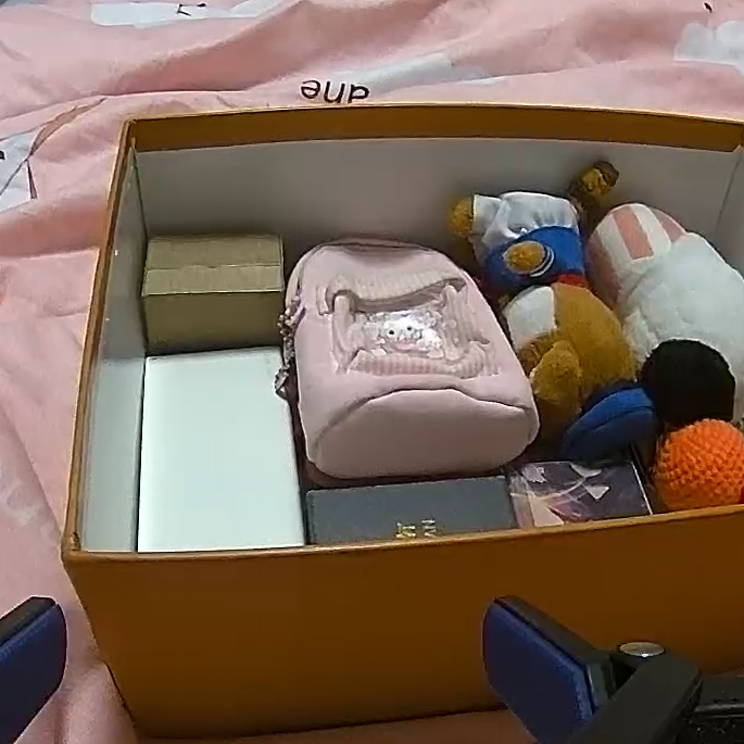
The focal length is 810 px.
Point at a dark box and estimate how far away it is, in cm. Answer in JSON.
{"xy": [413, 509], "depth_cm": 28.7}
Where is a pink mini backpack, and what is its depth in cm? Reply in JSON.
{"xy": [407, 361], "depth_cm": 29.8}
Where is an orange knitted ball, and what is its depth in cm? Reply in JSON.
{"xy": [701, 466], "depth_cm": 28.5}
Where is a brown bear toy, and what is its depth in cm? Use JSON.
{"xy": [565, 344], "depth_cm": 29.9}
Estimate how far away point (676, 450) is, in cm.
29.4
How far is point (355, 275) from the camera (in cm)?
33.0
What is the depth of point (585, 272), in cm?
35.6
